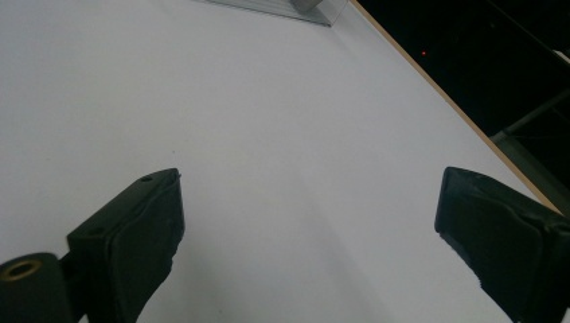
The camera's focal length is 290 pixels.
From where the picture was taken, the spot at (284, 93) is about 24.5 centimeters away.
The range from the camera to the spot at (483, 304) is 19.9 centimeters.
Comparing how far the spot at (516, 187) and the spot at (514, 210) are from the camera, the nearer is the spot at (514, 210).
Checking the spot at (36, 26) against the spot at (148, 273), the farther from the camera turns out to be the spot at (36, 26).
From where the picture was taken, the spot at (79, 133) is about 14.6 centimeters away.
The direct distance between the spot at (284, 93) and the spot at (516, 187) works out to 31.0 centimeters.
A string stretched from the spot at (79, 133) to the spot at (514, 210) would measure 17.6 centimeters.
